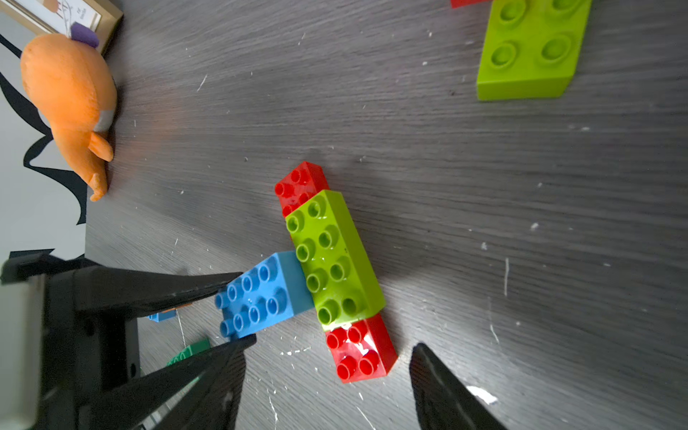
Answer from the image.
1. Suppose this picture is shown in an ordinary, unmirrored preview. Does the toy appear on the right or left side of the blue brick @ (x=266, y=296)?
Right
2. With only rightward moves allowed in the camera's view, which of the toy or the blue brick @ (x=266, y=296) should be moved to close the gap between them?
The blue brick
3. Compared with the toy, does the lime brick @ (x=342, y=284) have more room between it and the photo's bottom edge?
No
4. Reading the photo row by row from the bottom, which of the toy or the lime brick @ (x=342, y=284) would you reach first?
The lime brick
